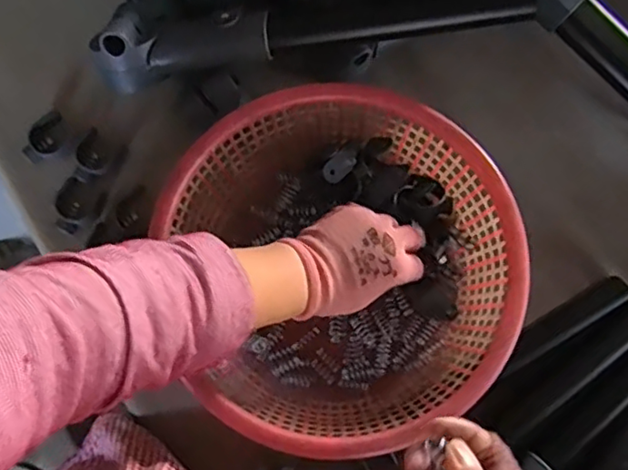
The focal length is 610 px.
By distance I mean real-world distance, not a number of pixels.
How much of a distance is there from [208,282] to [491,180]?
26.5 cm

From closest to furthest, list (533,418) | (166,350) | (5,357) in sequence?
1. (5,357)
2. (166,350)
3. (533,418)

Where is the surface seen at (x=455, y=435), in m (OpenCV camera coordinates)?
(0.076, 0.107, 0.324)

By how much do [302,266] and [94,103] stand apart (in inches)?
12.13

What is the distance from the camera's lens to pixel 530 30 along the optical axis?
0.598 m

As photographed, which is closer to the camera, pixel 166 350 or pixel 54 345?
pixel 54 345

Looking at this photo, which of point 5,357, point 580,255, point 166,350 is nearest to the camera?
point 5,357

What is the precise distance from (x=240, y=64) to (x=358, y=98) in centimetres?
11.4

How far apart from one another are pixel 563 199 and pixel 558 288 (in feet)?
0.309

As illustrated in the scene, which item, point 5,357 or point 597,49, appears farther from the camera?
point 597,49

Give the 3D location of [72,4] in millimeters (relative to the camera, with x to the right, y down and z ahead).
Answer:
(-256, -244, 644)

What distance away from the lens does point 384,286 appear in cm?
47.6

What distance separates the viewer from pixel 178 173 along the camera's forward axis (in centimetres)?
50.9

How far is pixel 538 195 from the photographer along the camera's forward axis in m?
0.605

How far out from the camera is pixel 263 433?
1.510ft

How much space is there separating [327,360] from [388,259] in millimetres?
133

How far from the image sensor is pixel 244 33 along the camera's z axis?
53.8cm

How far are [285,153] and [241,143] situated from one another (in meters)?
0.052

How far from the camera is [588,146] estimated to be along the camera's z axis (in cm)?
61.5

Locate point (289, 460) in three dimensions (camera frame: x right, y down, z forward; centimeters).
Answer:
(-2.0, 18.6, 50.2)

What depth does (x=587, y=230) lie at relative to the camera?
59.9cm

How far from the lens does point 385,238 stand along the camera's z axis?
481mm

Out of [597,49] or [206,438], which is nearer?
[206,438]
